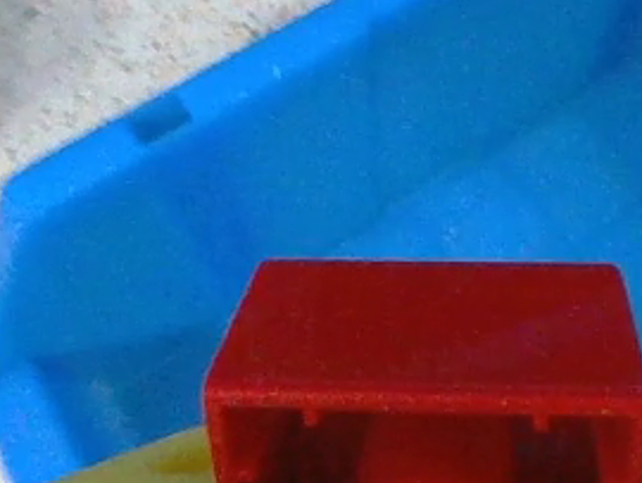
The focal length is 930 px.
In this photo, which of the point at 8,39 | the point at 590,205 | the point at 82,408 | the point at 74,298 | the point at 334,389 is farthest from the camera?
the point at 8,39

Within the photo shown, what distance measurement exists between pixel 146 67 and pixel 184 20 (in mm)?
22

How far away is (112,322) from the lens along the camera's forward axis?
23.9 centimetres

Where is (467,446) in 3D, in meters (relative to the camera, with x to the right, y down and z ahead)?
(0.011, 0.015, 0.071)

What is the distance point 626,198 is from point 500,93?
0.206ft

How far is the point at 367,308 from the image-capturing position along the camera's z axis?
77 millimetres

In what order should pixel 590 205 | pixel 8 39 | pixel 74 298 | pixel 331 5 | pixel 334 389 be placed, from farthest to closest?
pixel 8 39, pixel 590 205, pixel 74 298, pixel 331 5, pixel 334 389

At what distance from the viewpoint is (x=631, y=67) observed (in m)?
0.298

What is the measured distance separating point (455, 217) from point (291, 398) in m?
0.228

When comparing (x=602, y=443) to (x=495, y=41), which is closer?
(x=602, y=443)

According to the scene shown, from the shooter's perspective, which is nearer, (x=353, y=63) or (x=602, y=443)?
(x=602, y=443)

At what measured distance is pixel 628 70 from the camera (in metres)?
0.298

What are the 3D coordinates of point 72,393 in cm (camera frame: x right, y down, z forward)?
(-6.0, 3.6, 24.2)

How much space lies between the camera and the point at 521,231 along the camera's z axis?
0.944ft

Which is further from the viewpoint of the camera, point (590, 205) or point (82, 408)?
point (590, 205)

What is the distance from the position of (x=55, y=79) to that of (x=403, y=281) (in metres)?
0.262

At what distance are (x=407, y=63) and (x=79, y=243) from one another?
8.1 centimetres

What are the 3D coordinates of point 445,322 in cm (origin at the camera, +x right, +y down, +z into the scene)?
(1.0, 0.6, 7.5)

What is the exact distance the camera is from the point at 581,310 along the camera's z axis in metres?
0.075

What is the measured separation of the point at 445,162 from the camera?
28.0 cm

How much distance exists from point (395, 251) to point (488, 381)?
221 millimetres

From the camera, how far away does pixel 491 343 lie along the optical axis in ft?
0.234

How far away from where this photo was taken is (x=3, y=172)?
1.011ft
